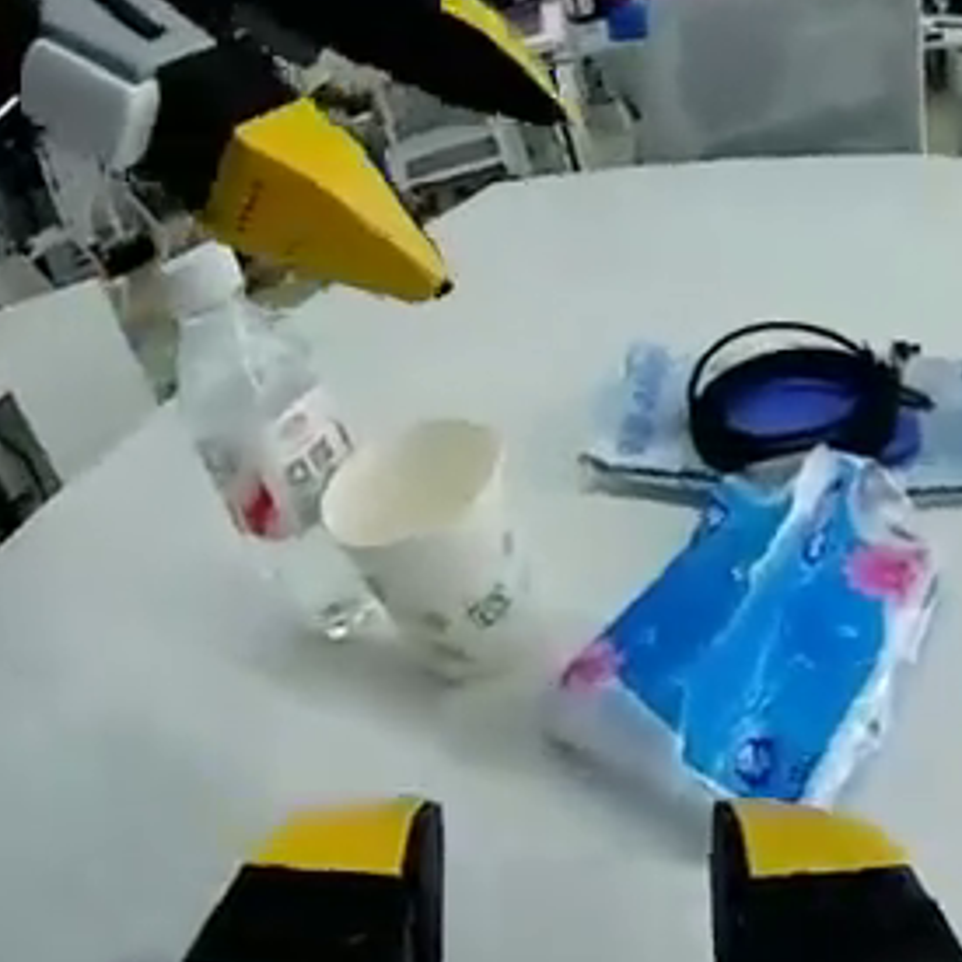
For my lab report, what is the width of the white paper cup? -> 0.058 m.
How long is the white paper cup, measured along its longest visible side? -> 0.100 m.
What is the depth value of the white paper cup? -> 0.253 m.
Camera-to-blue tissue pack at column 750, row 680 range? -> 0.232 m.
